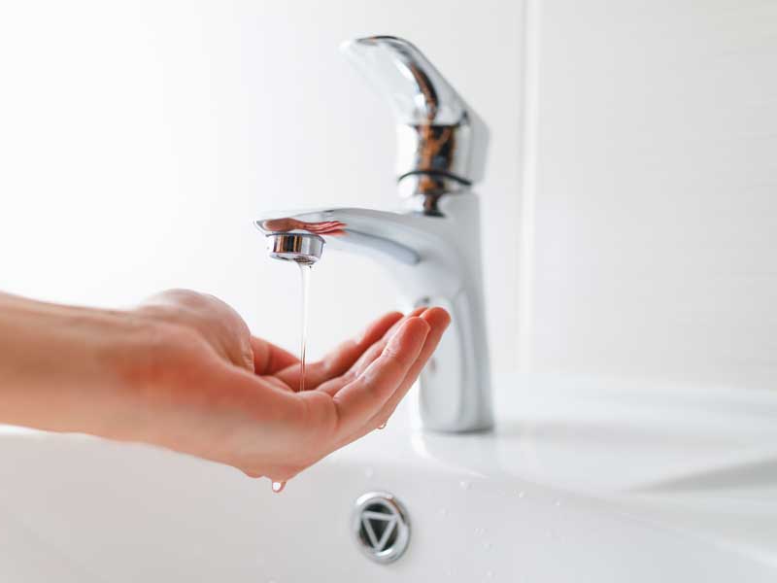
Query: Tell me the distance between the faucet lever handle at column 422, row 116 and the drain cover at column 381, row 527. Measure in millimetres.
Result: roughly 164 mm
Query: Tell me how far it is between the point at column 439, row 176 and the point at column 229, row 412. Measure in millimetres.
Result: It's about 170 mm.
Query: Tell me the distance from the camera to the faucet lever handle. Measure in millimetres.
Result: Close to 441 mm.
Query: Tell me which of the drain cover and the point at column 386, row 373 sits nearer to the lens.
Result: The point at column 386, row 373 is the nearer one.
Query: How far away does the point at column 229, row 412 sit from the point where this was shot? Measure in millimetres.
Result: 326 mm from the camera.
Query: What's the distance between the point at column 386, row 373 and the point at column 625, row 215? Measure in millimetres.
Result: 210 mm
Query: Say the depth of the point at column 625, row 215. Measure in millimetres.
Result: 526 mm or so.
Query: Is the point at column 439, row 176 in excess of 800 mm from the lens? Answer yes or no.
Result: No
